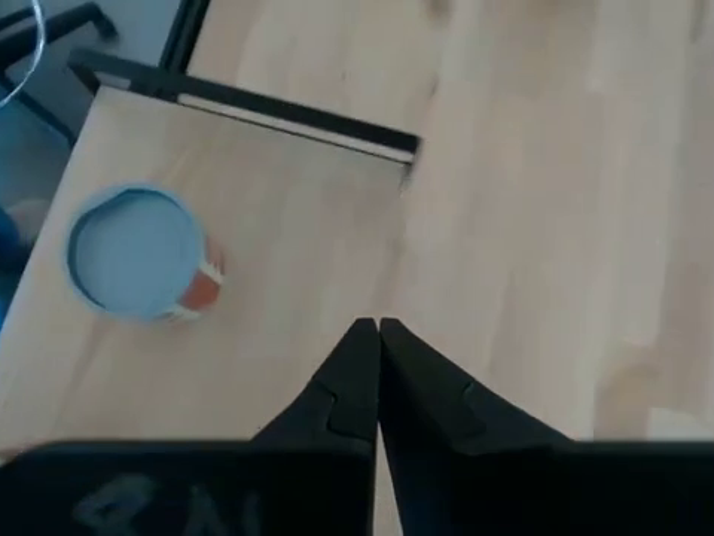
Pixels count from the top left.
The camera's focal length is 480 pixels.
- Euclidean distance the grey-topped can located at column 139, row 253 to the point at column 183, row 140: 9.5 centimetres.
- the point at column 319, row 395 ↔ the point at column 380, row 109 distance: 42.7 centimetres.
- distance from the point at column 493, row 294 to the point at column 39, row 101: 134.7 centimetres.
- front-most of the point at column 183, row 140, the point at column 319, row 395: The point at column 319, row 395.
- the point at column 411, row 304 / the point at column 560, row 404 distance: 15.1 centimetres.
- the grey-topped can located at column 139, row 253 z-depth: 22.3 centimetres.
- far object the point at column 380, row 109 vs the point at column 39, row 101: The point at column 39, row 101.
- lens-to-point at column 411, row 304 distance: 42.7 centimetres.
